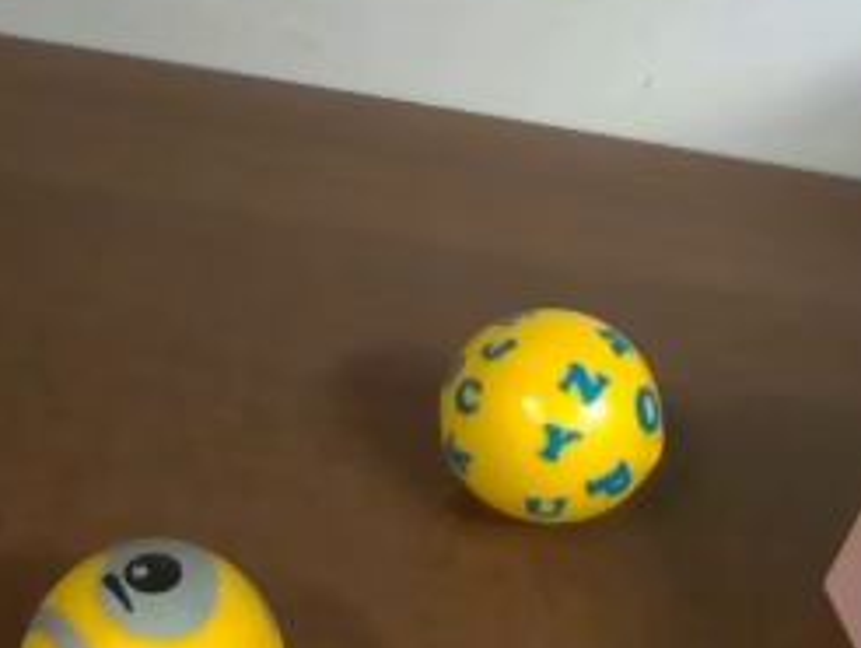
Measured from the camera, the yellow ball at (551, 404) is 0.32 m away.
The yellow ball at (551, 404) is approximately 0.06 m in width.
